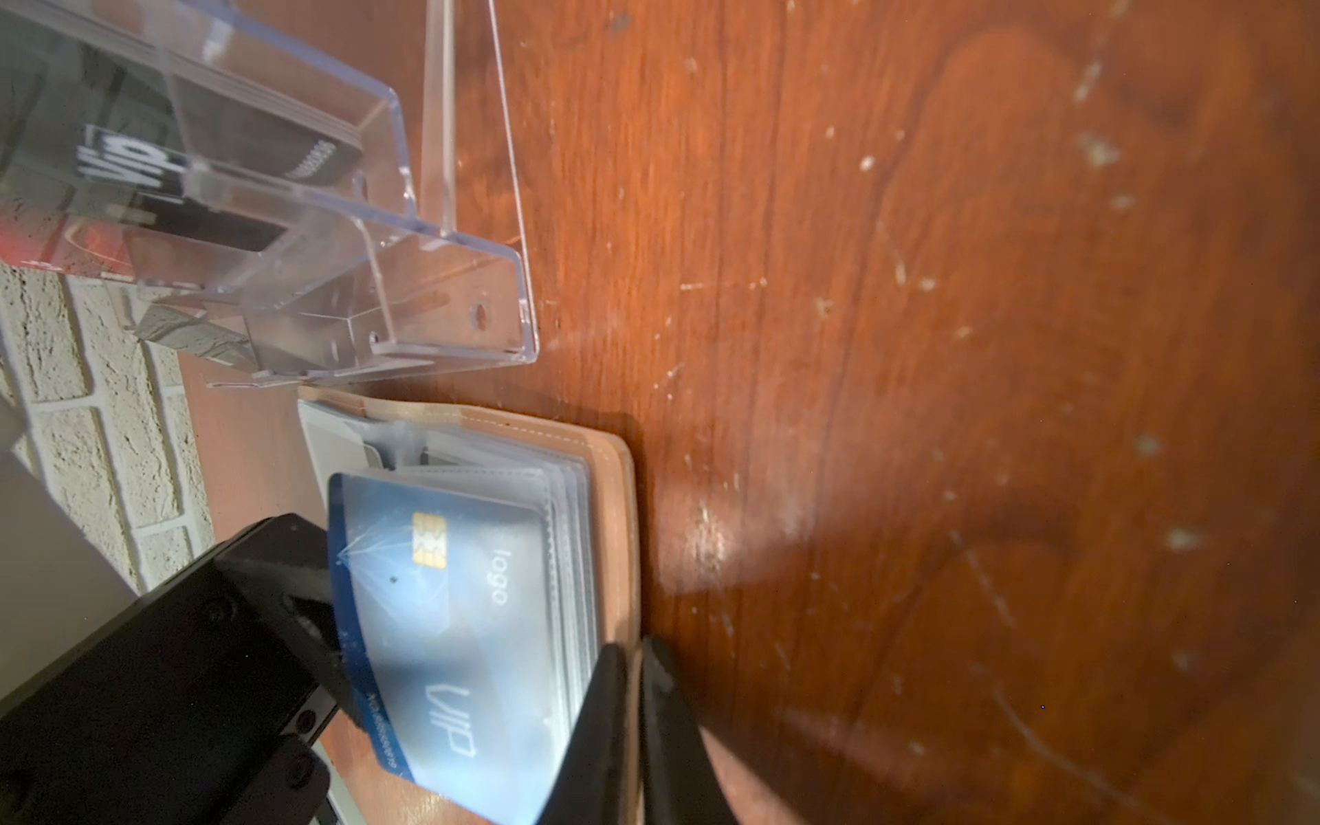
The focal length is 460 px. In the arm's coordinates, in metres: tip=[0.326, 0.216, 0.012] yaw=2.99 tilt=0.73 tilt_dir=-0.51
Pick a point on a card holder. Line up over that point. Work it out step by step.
Card holder: pixel (621, 514)
Where the gripper would land: (644, 650)
Offset right in the picture ≈ -0.002 m
Offset up in the picture ≈ 0.031 m
Picture right, in the arm's axes = (cos(yaw), sin(yaw)) = (cos(2.99), sin(2.99)) = (-0.989, 0.151)
Picture up, in the arm's axes = (-sin(yaw), cos(yaw)) = (-0.151, -0.989)
Move = offset right * picture right + offset up * picture up = -0.002 * (-0.989, 0.151) + 0.031 * (-0.151, -0.989) = (-0.003, -0.031) m
Goal = tip + move = (0.326, 0.216) + (-0.003, -0.031) = (0.323, 0.185) m
Length of the move = sqrt((-0.003)^2 + (-0.031)^2) = 0.031 m
Lined up already (within 0.02 m)? 0.031 >= 0.02, so no
